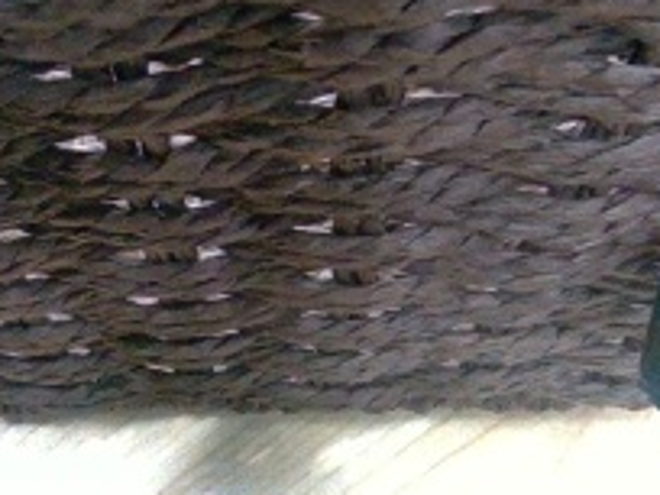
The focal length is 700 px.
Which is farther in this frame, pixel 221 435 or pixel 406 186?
pixel 221 435

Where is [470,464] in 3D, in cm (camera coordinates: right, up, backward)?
(2.8, -4.4, -14.4)

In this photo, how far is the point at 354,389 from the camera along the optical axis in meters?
0.136

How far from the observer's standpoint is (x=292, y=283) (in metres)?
0.108

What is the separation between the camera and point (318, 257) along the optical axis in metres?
0.103

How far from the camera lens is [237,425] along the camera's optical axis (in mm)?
145

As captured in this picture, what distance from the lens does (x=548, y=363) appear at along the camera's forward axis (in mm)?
129

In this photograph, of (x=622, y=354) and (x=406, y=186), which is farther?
(x=622, y=354)

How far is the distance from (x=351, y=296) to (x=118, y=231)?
38mm

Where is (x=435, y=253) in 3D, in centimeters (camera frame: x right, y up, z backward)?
(1.5, -0.1, -10.5)

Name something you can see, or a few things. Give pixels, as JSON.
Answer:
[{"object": "woven wall", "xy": [283, 156]}]

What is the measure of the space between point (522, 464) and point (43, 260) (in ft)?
0.332

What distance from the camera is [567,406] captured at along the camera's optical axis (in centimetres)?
14.2

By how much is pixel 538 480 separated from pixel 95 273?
0.316 feet

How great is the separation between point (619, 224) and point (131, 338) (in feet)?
0.253

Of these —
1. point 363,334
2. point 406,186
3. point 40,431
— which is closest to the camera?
point 406,186

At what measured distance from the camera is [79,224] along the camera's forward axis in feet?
0.307

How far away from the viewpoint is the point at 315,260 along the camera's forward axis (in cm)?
10.4
